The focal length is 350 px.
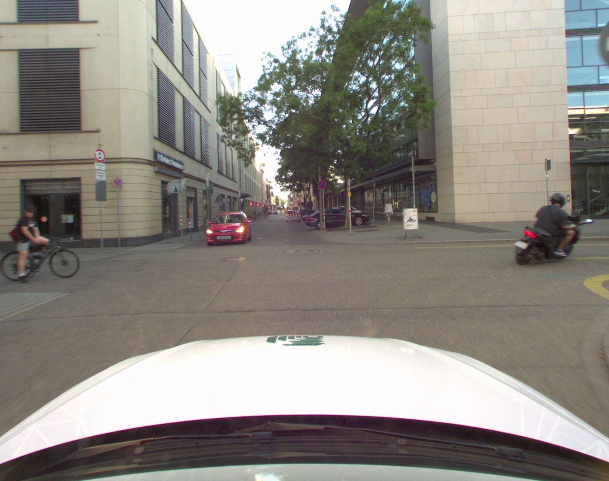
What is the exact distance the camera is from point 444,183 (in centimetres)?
2238

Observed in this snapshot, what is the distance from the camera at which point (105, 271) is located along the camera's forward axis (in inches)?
351

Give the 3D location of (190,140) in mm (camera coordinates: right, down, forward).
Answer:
(-8644, -7420, 25162)

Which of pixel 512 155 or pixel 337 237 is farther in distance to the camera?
pixel 512 155

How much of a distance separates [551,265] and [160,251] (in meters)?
12.3

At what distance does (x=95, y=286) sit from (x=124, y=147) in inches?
446

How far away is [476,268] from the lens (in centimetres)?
801

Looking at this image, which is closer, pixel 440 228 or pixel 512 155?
pixel 440 228

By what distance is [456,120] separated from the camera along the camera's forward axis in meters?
20.6

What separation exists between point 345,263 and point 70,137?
15.4 m

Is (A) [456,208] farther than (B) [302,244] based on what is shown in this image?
Yes

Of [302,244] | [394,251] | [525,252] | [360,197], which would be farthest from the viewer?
[360,197]

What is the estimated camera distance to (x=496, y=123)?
2060cm

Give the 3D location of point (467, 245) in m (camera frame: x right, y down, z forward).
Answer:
(5.69, 0.14, 12.47)

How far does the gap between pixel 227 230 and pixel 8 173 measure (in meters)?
11.5

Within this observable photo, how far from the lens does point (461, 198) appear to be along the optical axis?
2108cm

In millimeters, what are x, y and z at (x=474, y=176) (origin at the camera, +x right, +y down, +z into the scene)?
(10157, -3826, 20941)

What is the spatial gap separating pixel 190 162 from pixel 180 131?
281cm

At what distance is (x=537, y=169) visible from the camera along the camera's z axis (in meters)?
20.7

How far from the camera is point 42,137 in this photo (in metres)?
16.0

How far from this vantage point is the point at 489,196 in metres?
21.0

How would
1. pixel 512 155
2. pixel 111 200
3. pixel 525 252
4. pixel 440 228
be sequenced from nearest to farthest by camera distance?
pixel 525 252, pixel 111 200, pixel 440 228, pixel 512 155

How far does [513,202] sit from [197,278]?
20.1 metres
